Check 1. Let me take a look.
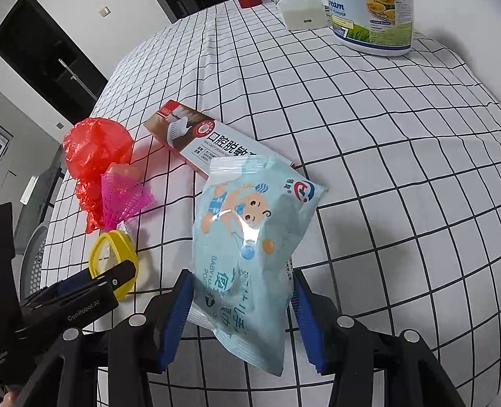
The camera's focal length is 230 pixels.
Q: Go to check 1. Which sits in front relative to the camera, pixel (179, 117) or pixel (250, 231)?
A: That's pixel (250, 231).
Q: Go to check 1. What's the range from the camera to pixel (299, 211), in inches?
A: 4.1 inches.
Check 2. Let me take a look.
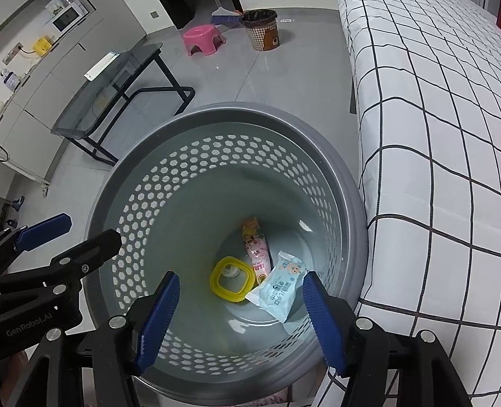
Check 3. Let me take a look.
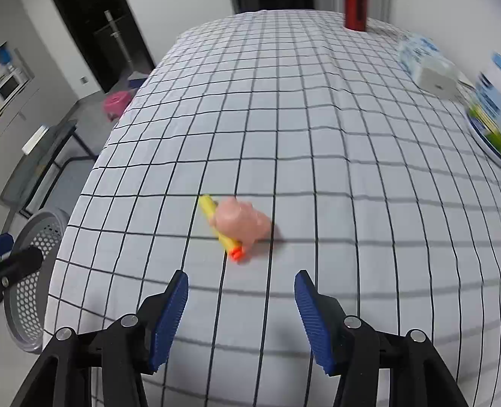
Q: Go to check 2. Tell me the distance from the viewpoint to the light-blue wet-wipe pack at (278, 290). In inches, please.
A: Its depth is about 13.1 inches.
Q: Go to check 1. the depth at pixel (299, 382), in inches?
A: I'd say 5.2 inches.
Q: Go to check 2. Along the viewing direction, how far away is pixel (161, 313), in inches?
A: 3.3 inches or so.
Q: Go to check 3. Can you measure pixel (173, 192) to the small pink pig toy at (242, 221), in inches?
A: 4.3 inches
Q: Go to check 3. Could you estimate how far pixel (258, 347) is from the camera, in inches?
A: Pixel (258, 347) sits about 6.1 inches away.
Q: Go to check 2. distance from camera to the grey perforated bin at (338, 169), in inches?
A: 6.1 inches.
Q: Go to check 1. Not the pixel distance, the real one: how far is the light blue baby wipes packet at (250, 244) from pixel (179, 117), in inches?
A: About 8.5 inches.
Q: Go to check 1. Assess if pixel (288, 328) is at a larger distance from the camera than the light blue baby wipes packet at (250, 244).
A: yes
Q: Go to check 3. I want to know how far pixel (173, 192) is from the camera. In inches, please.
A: Pixel (173, 192) sits about 9.6 inches away.
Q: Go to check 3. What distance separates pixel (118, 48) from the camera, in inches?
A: Close to 89.0 inches.
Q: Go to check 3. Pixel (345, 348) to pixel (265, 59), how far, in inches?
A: About 18.3 inches apart.
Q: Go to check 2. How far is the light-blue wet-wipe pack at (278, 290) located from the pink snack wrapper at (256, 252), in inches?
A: It comes to 3.4 inches.
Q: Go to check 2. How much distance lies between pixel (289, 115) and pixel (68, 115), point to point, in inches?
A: Around 59.3 inches.
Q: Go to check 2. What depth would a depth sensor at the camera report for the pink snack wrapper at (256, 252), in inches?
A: 15.8 inches or so.
